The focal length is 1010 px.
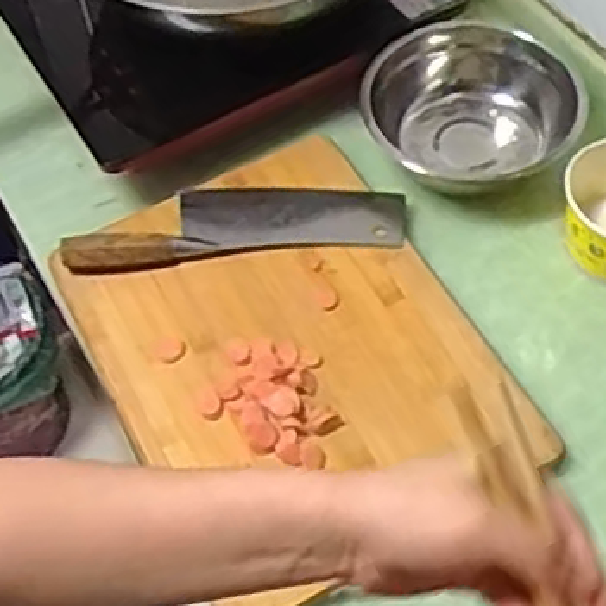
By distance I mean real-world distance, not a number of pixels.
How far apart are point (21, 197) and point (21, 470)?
576 mm

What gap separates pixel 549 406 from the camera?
786mm

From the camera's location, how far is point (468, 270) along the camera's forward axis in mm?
859

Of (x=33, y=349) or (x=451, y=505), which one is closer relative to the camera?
(x=451, y=505)

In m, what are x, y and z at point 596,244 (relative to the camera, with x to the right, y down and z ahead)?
(0.237, -0.047, 0.807)

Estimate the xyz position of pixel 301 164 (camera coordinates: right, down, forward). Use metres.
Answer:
(-0.001, -0.126, 0.918)

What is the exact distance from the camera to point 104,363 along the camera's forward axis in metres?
0.82

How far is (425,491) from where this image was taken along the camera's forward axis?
0.40 meters

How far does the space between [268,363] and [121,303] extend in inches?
5.93

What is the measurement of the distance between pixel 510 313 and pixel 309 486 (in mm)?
453

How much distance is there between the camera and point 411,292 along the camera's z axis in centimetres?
82.9

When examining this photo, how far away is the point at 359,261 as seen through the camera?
843 millimetres

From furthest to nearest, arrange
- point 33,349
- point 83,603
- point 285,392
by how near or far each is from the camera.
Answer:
point 33,349, point 285,392, point 83,603

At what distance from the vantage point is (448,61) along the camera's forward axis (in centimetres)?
91.7

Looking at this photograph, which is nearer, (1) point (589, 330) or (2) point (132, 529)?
(2) point (132, 529)

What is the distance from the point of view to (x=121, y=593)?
442 mm

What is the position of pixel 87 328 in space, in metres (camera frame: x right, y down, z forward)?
(-0.176, 0.021, 0.835)

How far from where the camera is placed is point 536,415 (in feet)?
2.52

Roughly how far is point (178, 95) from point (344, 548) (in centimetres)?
72.0

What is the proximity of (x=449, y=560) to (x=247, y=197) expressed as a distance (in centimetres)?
55.6

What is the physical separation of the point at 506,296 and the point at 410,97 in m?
0.22

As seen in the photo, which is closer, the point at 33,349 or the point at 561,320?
the point at 561,320

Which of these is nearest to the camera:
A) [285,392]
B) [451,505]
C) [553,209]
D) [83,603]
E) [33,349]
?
[451,505]
